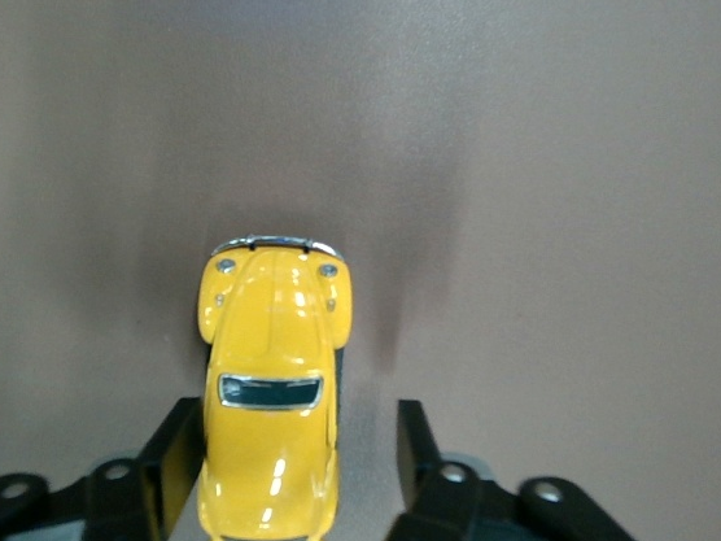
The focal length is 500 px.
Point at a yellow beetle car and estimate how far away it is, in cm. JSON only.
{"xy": [275, 293], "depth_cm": 14.1}
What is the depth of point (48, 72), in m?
0.152
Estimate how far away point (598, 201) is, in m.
0.174
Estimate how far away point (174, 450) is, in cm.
12.8
